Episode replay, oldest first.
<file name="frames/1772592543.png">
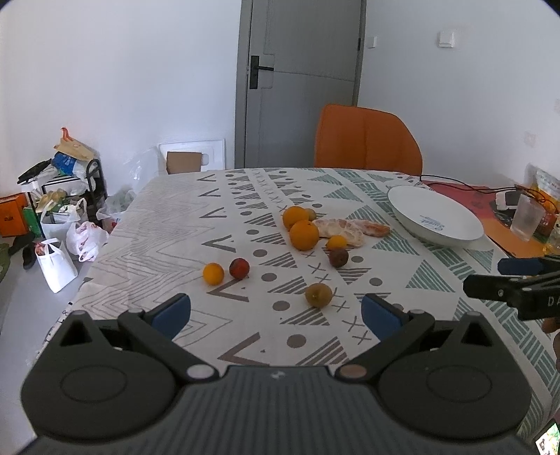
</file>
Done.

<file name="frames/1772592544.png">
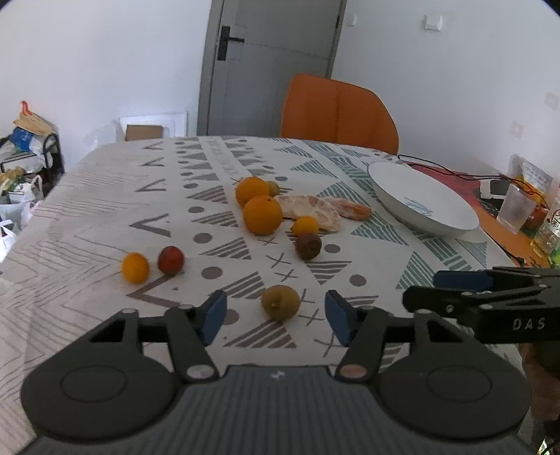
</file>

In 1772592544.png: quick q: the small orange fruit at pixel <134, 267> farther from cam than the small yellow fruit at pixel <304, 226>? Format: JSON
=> {"value": false}
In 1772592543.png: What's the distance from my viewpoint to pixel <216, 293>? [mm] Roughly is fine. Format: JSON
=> {"value_mm": 276}
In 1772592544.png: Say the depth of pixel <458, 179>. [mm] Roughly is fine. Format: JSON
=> {"value_mm": 657}
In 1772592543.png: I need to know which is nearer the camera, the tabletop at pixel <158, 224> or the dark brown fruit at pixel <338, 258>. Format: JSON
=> {"value": "dark brown fruit"}
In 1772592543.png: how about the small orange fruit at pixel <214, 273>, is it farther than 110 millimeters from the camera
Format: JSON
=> {"value": true}
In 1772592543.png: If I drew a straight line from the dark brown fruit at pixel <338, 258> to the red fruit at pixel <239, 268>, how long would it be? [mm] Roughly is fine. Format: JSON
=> {"value_mm": 124}
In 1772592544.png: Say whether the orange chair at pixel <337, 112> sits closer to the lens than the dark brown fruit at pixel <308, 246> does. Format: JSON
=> {"value": false}
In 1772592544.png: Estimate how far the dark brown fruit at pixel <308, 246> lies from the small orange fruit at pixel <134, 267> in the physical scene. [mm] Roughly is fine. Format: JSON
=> {"value_mm": 153}
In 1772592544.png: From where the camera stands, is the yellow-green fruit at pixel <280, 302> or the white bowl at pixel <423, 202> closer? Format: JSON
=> {"value": "yellow-green fruit"}
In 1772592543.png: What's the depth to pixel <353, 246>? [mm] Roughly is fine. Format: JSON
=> {"value_mm": 369}
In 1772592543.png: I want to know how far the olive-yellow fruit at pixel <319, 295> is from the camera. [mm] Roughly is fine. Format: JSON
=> {"value_mm": 263}
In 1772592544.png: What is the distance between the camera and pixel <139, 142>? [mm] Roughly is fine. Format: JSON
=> {"value_mm": 435}
